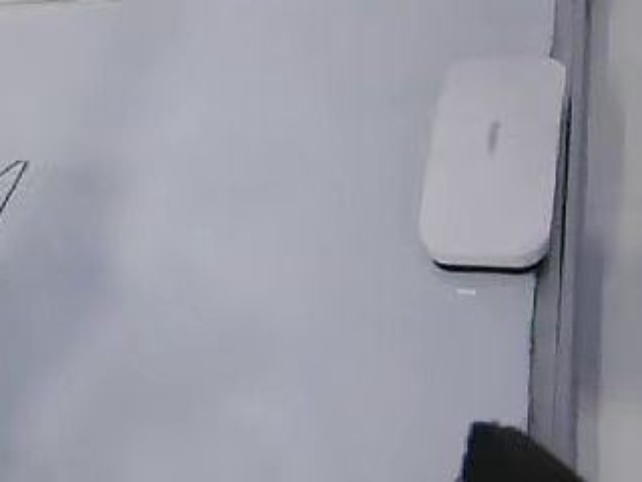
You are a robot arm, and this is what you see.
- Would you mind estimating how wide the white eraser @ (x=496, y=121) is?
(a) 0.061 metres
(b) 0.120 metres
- (a)
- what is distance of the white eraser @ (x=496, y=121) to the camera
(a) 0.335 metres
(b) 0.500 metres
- (b)
